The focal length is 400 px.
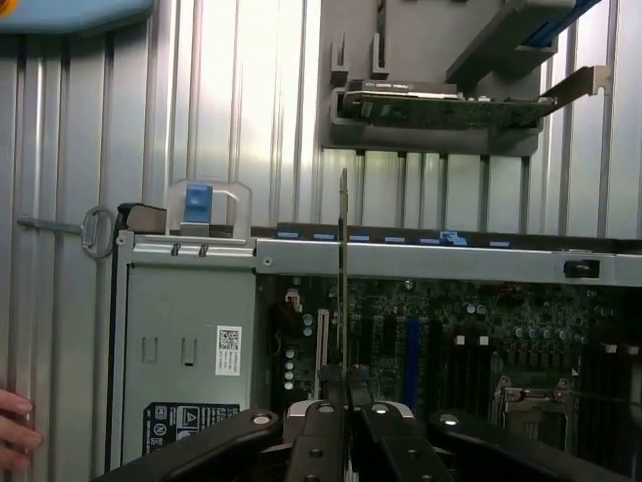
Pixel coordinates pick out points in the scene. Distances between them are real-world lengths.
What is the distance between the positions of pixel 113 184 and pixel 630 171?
49.3 centimetres

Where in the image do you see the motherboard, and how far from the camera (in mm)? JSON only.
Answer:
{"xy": [451, 340], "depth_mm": 355}

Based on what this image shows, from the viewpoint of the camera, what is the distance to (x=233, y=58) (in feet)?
1.198

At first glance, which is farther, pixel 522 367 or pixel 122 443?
pixel 522 367

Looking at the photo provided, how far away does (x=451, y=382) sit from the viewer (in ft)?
1.167

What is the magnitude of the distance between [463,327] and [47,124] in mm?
425

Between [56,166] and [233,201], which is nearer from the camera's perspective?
[233,201]

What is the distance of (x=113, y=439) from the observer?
0.670 feet

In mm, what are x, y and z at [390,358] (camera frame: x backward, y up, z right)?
(-356, -102, 64)

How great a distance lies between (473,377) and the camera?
356mm

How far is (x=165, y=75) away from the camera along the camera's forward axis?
36.4 cm

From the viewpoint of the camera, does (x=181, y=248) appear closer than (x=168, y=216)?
Yes

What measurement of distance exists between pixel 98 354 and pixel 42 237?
0.396ft

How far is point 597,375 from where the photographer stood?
35.9 cm

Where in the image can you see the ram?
[344, 272]

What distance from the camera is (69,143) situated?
0.361 meters

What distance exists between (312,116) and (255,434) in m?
0.320

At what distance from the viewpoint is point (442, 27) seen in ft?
1.195

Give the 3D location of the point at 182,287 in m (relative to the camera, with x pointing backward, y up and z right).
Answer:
(-0.205, -0.022, -0.072)
